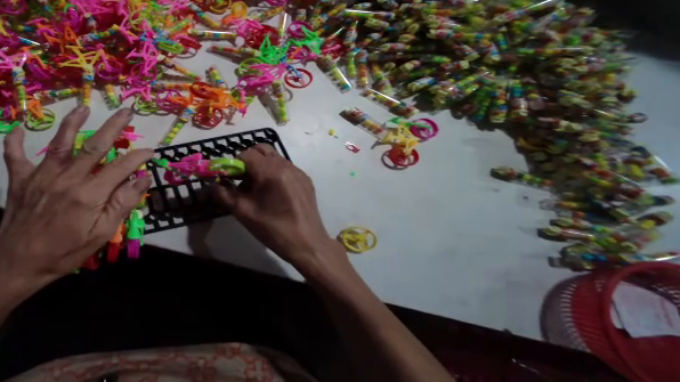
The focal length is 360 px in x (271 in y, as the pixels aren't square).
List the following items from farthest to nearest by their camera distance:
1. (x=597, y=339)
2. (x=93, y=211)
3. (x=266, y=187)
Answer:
(x=597, y=339), (x=266, y=187), (x=93, y=211)

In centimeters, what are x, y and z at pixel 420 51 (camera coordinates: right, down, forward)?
(9.0, -21.1, 46.0)

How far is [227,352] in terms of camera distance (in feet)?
1.213

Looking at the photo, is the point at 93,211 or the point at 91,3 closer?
the point at 93,211

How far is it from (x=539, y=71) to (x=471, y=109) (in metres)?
0.084

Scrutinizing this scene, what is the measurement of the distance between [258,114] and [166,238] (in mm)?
198

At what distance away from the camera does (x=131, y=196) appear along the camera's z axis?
219 mm

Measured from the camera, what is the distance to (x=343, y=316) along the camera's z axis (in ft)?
1.007

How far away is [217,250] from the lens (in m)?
0.346

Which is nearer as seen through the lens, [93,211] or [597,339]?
[93,211]

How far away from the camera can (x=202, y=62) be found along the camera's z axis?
37.7 centimetres

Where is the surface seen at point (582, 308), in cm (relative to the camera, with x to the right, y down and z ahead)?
(18.4, 12.3, 46.4)

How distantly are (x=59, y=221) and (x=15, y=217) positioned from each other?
3.5 centimetres

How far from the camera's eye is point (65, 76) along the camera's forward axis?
0.994 ft

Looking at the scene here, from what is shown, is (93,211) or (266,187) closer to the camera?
(93,211)

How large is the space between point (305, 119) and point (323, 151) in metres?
0.051

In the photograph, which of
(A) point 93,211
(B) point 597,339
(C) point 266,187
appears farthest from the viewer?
(B) point 597,339

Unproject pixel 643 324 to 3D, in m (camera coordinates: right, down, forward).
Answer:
(0.233, 0.141, 0.495)

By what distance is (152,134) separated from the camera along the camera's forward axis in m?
0.339

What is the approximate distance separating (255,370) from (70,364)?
167 mm

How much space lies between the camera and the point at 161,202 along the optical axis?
1.080ft

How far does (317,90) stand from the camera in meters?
0.430

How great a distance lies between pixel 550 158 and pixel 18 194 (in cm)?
51.5
